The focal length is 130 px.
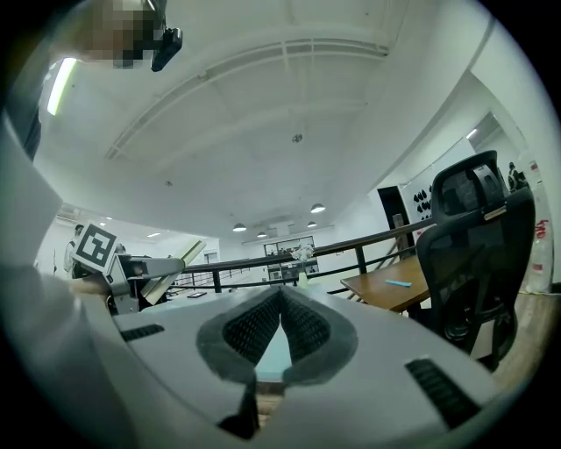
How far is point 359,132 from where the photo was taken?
2368 mm

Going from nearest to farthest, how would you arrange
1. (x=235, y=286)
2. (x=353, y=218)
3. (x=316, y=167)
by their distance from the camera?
(x=235, y=286) < (x=316, y=167) < (x=353, y=218)

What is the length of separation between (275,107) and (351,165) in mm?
2406

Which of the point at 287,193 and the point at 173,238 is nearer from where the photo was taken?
the point at 287,193

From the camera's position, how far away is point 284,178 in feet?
12.842

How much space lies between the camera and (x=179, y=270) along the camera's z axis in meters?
0.202

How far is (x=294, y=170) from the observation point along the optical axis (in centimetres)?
368.4

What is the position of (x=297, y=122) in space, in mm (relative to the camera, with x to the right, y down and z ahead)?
(342, -2074, 2335)

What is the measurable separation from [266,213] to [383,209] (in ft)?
14.614

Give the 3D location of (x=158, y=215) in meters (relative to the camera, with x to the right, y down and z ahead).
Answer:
(-3.390, -0.202, 2.865)

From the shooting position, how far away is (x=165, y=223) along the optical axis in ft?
10.411

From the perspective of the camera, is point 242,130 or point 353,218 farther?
point 353,218

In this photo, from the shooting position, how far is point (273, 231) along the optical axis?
703.5 centimetres

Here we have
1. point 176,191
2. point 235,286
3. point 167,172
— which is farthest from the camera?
point 176,191

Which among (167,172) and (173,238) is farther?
(173,238)

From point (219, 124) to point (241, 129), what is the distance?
44.4cm

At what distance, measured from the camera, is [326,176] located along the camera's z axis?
4151 mm

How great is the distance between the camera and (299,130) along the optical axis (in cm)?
251.6

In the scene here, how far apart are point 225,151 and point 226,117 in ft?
2.595

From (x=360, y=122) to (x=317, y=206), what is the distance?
2697 millimetres

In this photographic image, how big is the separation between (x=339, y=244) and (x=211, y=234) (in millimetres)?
5535

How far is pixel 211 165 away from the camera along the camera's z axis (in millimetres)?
2908

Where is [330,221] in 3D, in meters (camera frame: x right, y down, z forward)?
(2.553, -0.060, 6.510)
